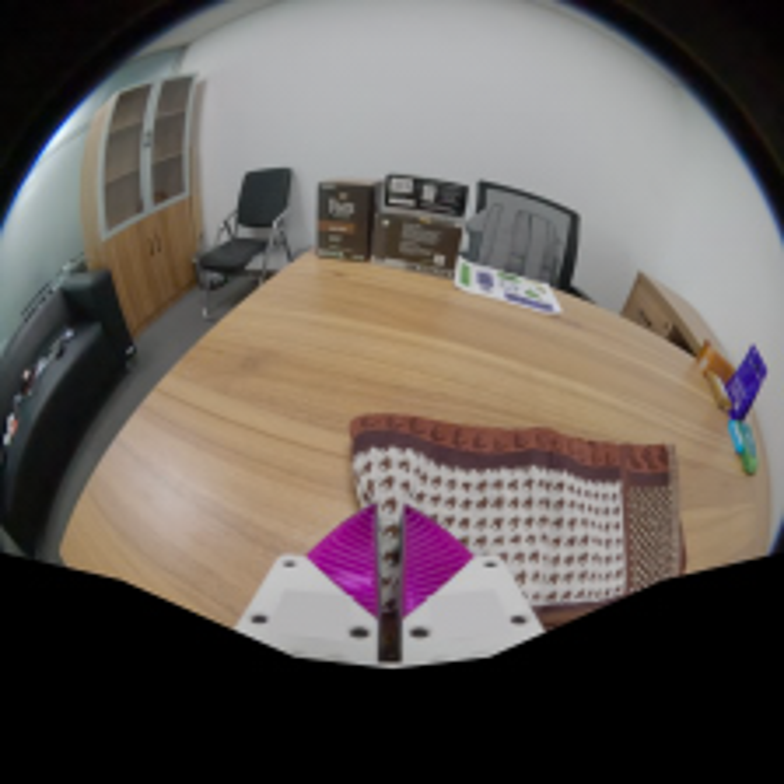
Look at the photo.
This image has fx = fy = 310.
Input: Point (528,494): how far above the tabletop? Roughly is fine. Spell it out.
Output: two centimetres
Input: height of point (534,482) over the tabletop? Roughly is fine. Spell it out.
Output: two centimetres
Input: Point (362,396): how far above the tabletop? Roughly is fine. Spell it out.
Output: zero centimetres
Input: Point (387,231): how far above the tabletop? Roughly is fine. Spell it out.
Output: seven centimetres
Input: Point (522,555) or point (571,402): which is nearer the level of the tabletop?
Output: point (571,402)
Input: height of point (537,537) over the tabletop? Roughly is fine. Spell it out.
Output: two centimetres
